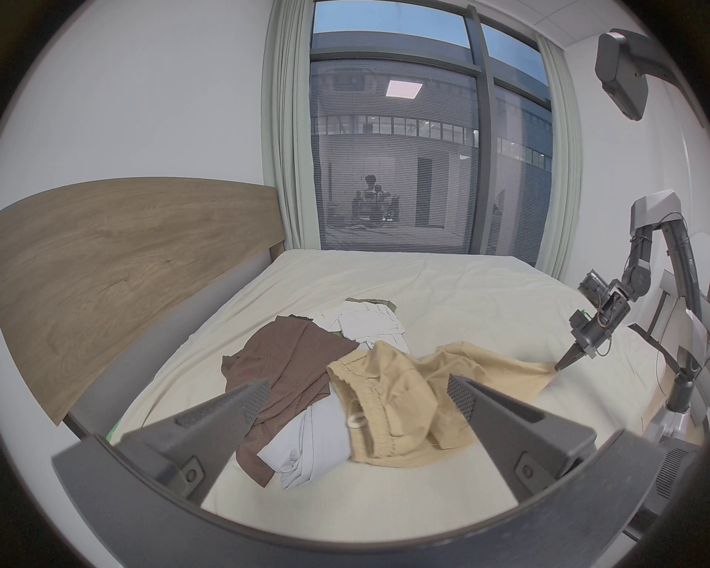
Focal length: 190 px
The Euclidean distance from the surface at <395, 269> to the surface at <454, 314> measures 45 cm.
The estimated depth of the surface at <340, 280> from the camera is 88 cm.
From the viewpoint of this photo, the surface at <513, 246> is 146 cm away.
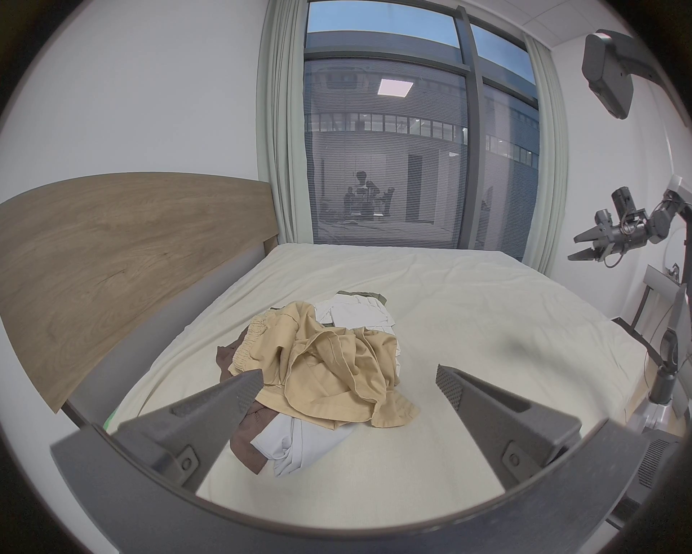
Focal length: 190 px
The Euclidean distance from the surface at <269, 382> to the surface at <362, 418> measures 16 cm.
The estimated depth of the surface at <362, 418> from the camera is 24 cm.
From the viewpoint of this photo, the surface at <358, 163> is 131 cm away.
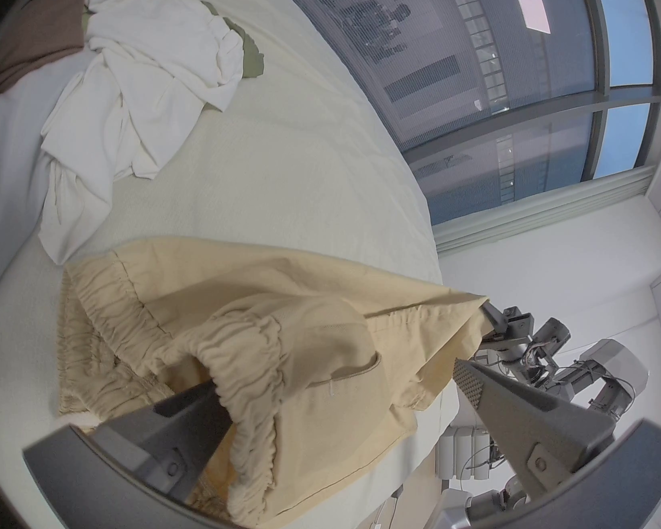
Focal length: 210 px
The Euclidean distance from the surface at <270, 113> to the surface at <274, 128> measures 3 cm.
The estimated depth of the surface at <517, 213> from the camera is 128 cm.
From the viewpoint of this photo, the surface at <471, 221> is 148 cm away.
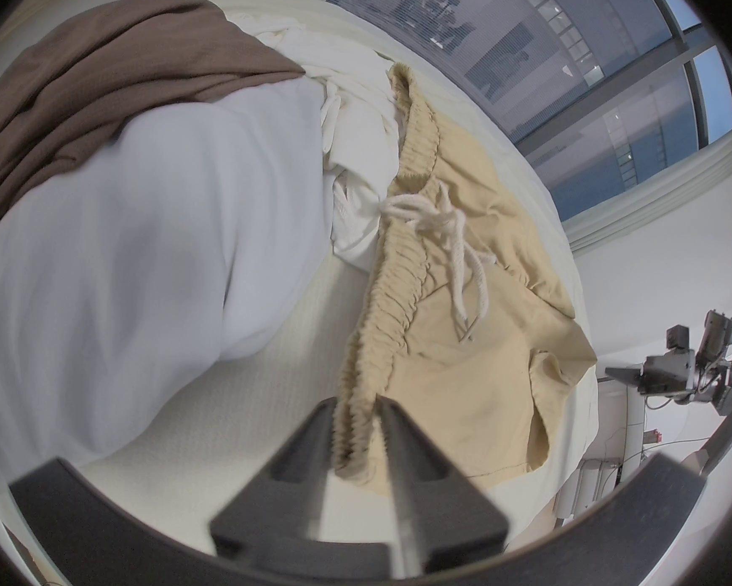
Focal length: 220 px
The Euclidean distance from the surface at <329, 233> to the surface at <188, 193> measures 8 cm.
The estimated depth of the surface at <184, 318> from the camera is 6 cm.
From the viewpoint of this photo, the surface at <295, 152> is 11 cm away.
